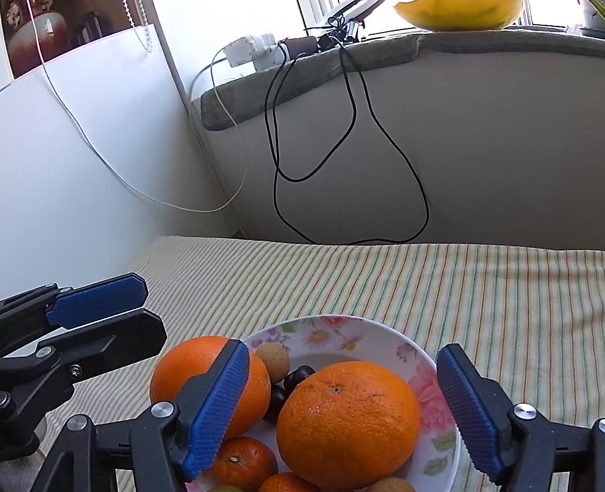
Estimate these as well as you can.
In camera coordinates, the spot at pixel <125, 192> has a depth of 49.8 cm.
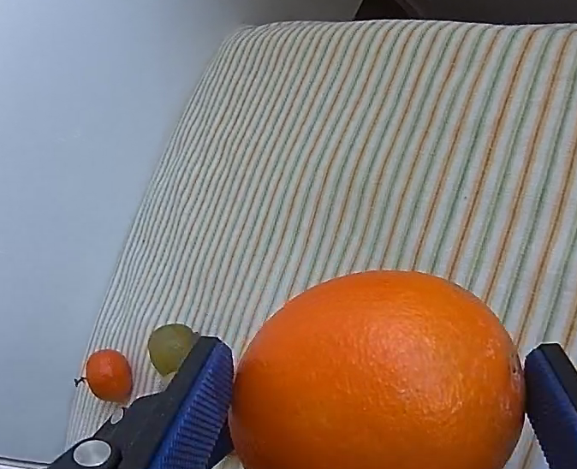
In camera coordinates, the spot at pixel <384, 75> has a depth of 28.1 cm.
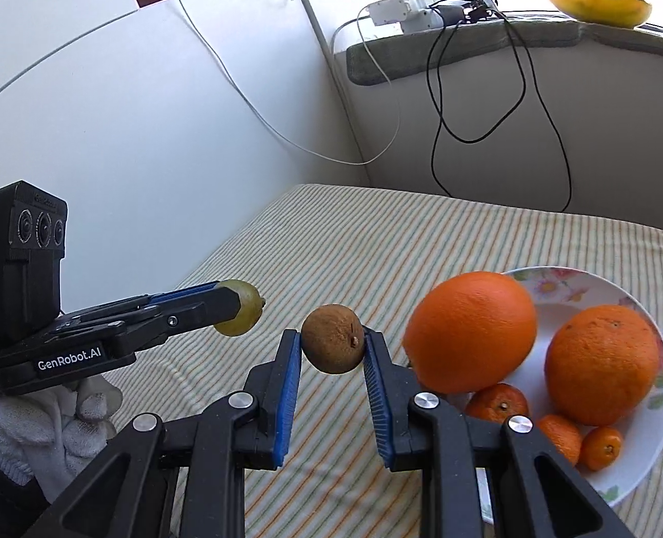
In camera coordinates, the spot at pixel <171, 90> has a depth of 34.8 cm.
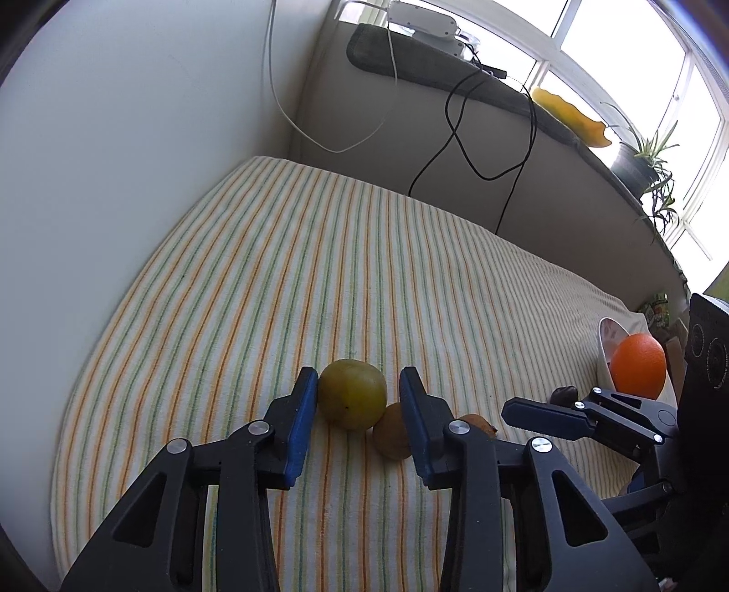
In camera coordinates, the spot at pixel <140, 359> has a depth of 10.6 cm.
